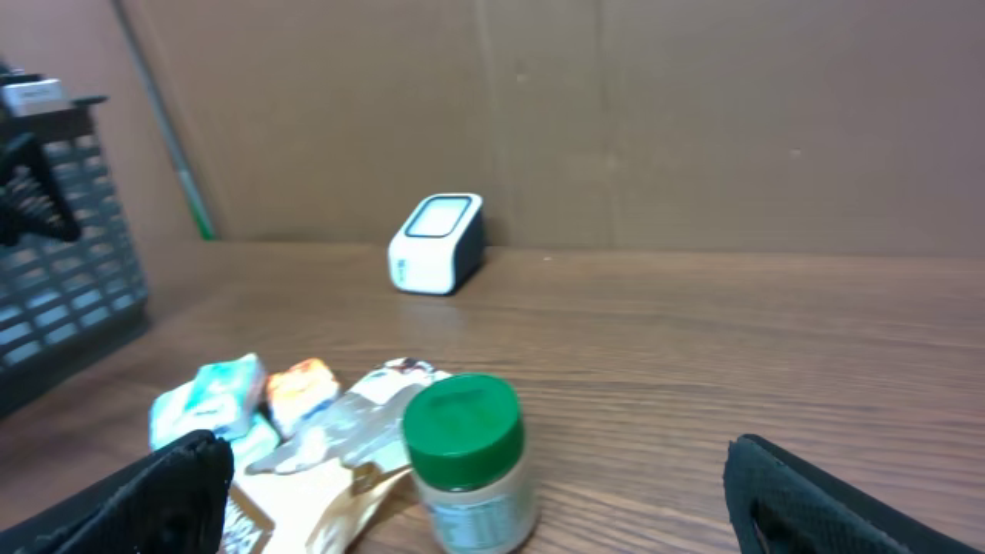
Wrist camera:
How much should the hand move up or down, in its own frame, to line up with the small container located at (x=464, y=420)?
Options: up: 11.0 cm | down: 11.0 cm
down: 11.0 cm
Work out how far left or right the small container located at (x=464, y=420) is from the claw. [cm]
left: 1.4 cm
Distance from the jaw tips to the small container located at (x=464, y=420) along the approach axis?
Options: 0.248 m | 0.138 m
0.138 m
